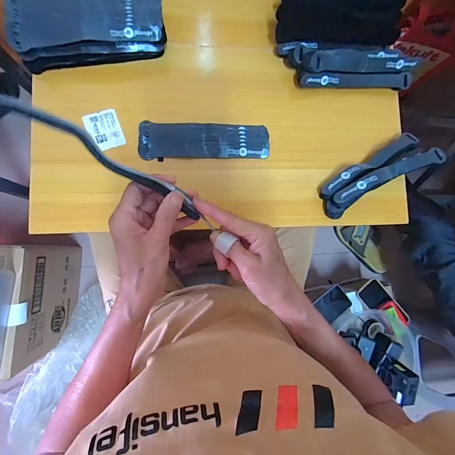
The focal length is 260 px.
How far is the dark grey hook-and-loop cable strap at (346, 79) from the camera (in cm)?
43.3
